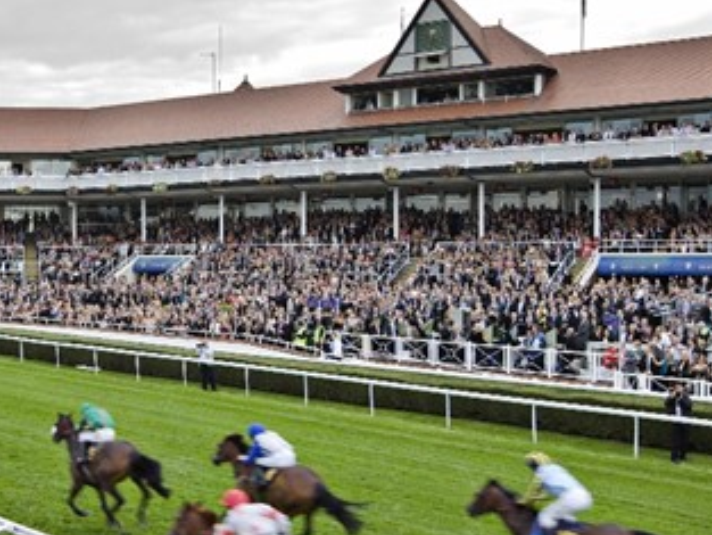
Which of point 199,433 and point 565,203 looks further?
point 565,203

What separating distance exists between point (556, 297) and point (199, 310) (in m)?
9.72

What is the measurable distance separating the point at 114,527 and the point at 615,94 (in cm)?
2794

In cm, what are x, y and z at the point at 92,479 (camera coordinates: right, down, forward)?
(-259, 209, 1004)

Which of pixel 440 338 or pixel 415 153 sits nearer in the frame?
pixel 440 338

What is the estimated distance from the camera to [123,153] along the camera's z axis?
45210mm

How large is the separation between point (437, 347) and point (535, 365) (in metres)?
2.07

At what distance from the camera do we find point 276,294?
97.6 ft

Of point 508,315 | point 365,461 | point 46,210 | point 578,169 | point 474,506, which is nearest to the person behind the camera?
point 474,506

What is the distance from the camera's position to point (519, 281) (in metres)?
27.2

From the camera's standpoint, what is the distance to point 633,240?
3028 centimetres

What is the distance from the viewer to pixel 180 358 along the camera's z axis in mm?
21719

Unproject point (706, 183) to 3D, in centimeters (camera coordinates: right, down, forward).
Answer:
(1027, -249, 3375)

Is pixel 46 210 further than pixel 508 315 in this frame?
Yes

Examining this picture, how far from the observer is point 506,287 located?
26.3m

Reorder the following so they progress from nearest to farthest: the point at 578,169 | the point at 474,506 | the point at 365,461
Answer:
the point at 474,506 < the point at 365,461 < the point at 578,169

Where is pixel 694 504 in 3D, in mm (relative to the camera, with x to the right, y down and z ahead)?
(3792, 2708, 12756)

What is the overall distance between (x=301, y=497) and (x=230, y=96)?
38.0 meters

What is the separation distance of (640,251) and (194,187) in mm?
17657

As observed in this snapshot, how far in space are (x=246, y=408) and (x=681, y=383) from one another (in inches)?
273

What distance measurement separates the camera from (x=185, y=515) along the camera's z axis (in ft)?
24.7

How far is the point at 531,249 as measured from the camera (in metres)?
31.6

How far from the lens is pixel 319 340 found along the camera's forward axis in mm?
24466
